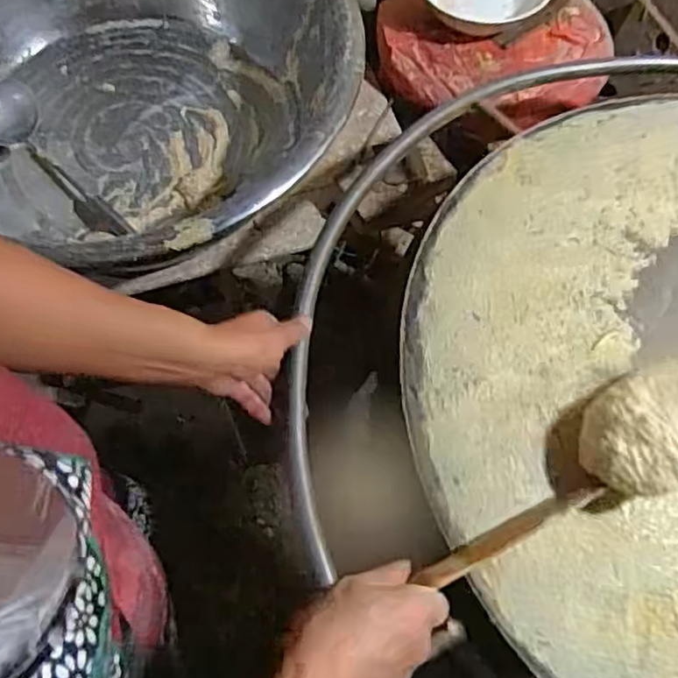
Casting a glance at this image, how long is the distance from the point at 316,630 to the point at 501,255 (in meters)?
0.368

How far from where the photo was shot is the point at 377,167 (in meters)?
0.713

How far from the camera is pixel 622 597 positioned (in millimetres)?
507

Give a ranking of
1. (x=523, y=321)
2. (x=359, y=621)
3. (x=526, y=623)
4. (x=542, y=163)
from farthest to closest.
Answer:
(x=542, y=163)
(x=523, y=321)
(x=526, y=623)
(x=359, y=621)

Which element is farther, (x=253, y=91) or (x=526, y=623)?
(x=253, y=91)

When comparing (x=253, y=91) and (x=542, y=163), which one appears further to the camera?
(x=253, y=91)

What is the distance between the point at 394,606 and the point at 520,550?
0.447 ft

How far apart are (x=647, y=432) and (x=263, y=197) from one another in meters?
0.394

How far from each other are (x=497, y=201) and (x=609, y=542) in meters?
0.310

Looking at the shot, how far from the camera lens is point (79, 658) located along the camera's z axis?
0.266m

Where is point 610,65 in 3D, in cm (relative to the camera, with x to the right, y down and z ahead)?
(31.5, -32.3, 78.6)

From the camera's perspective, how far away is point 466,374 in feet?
1.862

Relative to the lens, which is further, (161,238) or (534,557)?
(161,238)

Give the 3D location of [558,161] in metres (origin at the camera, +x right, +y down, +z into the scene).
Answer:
(0.216, -0.178, 0.669)

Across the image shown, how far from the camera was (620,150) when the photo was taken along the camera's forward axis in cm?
68.3

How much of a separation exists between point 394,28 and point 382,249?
0.541m

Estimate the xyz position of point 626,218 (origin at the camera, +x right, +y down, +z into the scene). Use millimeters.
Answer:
(269, -116, 646)

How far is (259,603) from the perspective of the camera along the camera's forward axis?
4.117ft

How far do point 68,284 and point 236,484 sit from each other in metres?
0.981

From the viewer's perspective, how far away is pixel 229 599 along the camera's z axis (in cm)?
125.0

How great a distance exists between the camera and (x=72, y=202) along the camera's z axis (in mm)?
836

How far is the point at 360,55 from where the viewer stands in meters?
0.753

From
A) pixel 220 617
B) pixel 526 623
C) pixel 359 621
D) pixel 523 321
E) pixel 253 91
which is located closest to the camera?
pixel 359 621
